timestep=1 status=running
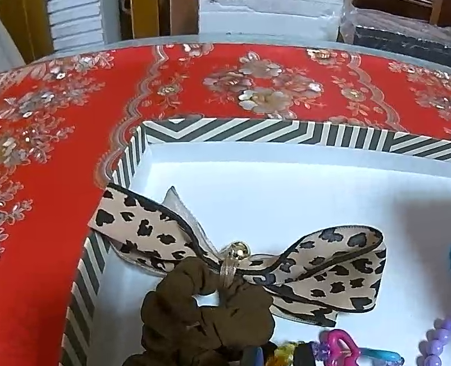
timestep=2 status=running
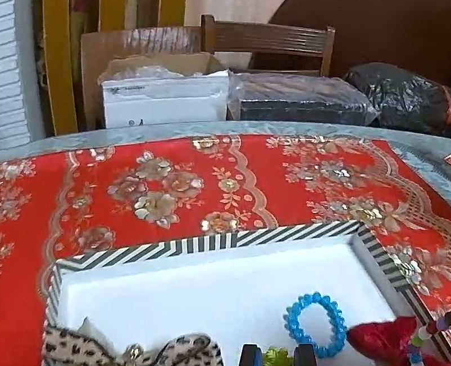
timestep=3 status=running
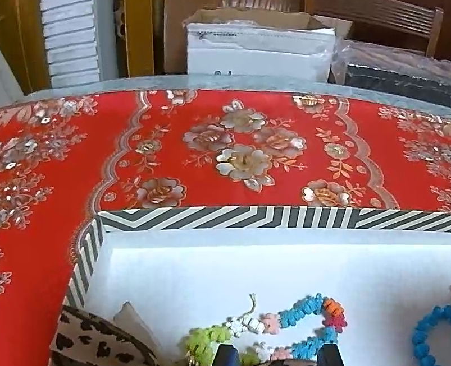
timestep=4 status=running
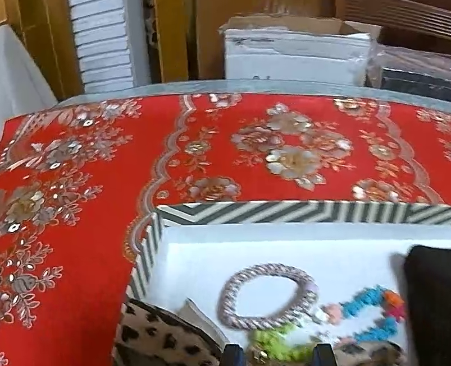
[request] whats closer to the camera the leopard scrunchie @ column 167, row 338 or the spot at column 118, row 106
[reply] The leopard scrunchie @ column 167, row 338
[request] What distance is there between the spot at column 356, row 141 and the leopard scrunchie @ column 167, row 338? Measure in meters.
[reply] 0.307 m
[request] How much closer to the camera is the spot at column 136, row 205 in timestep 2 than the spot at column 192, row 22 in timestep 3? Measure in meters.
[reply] 0.145 m
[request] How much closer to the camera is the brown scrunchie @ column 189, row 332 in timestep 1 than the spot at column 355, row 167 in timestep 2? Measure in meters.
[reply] 0.417 m
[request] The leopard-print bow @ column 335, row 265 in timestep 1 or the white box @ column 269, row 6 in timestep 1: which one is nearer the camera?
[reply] The leopard-print bow
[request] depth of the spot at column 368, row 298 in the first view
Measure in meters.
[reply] 0.145 m
